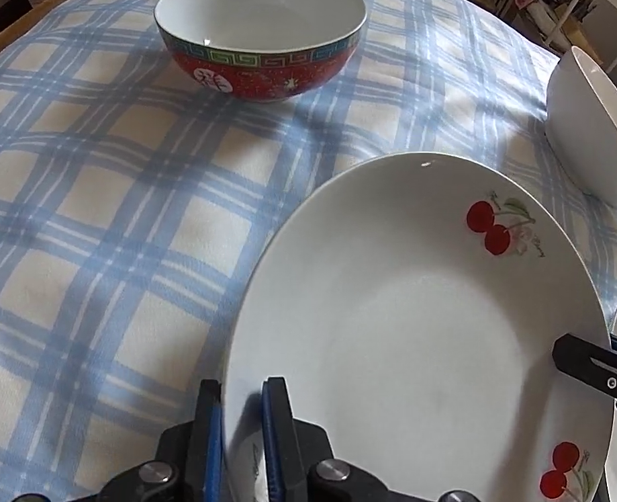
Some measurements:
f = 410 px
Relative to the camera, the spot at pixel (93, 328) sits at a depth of 13.5 cm.
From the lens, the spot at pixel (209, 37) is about 21.1 cm away.
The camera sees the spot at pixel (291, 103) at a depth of 22.0 cm.
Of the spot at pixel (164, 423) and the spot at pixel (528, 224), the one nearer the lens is the spot at pixel (164, 423).
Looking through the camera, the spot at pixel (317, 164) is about 20.1 cm away.
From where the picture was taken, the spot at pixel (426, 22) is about 31.9 cm away.
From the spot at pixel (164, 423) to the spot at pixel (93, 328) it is 4.4 cm.
